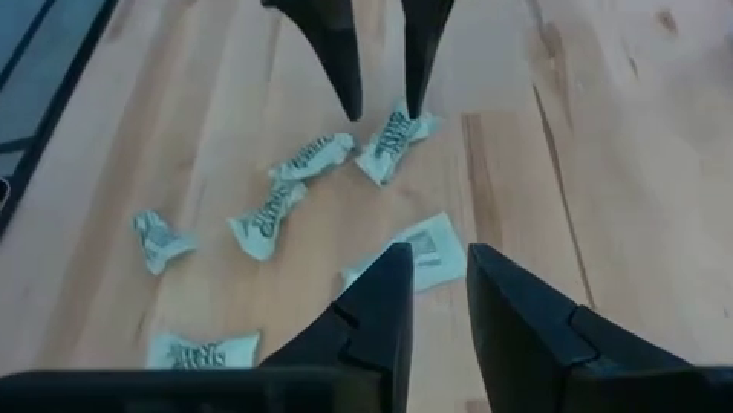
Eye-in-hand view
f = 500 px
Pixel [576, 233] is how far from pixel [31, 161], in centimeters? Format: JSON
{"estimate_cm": 38.8}
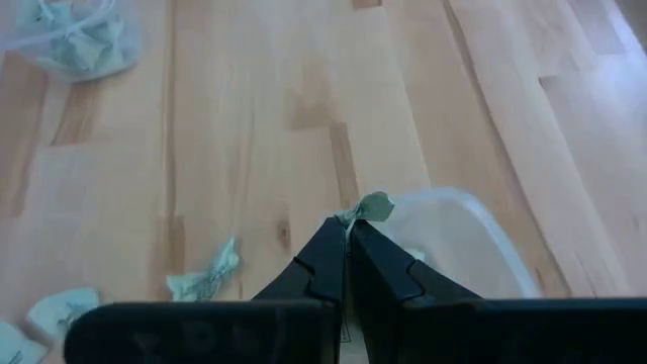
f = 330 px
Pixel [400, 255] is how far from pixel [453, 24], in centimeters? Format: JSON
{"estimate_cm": 22.1}
